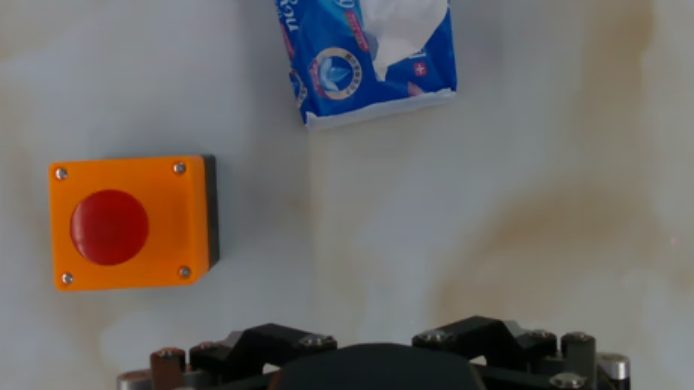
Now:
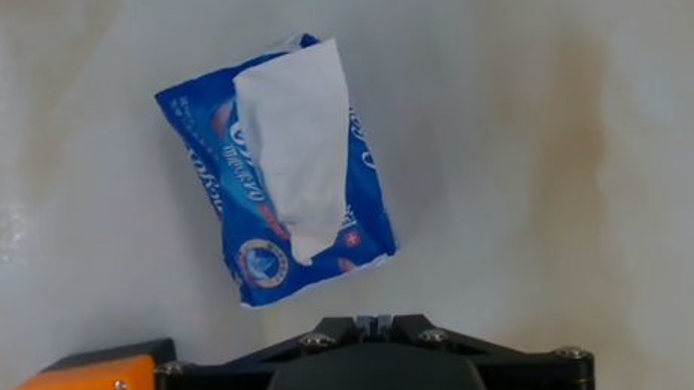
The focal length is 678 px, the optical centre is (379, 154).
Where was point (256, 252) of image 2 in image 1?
[333, 61]
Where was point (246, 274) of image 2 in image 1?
[316, 84]
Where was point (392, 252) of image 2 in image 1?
[454, 88]
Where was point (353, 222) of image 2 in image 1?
[423, 53]
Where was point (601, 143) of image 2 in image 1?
[650, 27]
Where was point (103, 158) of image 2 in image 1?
out of view
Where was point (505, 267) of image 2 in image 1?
[547, 129]
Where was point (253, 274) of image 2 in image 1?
[324, 84]
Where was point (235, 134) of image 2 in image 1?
out of view
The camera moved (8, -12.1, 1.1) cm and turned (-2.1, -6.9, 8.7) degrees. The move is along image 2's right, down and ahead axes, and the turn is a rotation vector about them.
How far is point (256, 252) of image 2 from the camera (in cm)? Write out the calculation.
Match in image 1: (333, 61)
Lens distortion: small
With the camera's turn undone = (333, 61) rotated by (2.1, 6.9, -8.7) degrees = (399, 38)
Shift in y = 38 - 252 = -214 px
Pixels from centre = 38 - 154 = -116 px
Depth = (focal length × move down - pixels from centre × move ahead) / shift = (678 × (-12.1) - (-116) × 1.1) / (-214) = (-8203.8 - (-127.6)) / (-214) = -8076.2 / (-214) = 37.7 cm
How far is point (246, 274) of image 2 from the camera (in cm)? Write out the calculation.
Match in image 1: (316, 84)
Lens distortion: small
With the camera's turn undone = (316, 84) rotated by (2.1, 6.9, -8.7) degrees = (386, 63)
Shift in y = 63 - 274 = -211 px
Pixels from centre = 63 - 154 = -91 px
Depth = (focal length × move down - pixels from centre × move ahead) / shift = (678 × (-12.1) - (-91) × 1.1) / (-211) = (-8203.8 - (-100.1)) / (-211) = -8103.7 / (-211) = 38.4 cm
